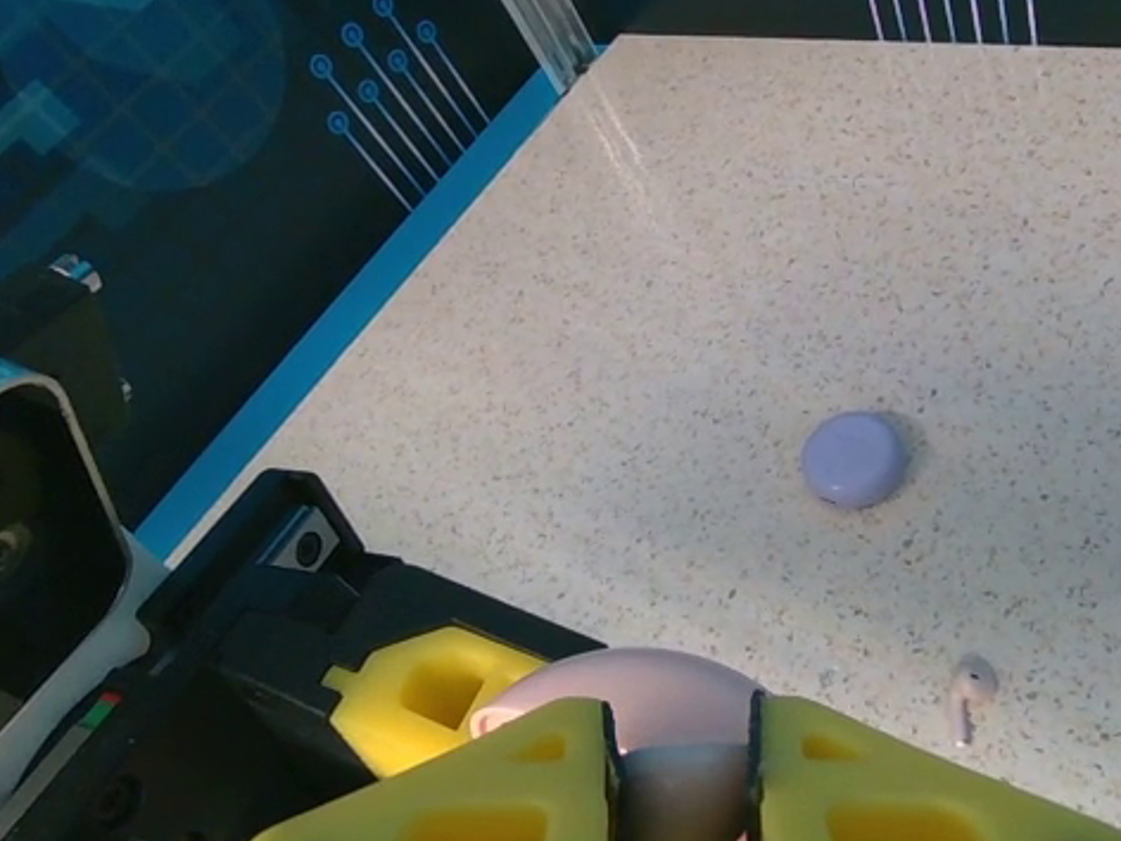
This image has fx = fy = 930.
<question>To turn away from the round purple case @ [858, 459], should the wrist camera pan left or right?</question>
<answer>left</answer>
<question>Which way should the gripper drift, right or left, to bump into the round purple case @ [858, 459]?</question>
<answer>right</answer>
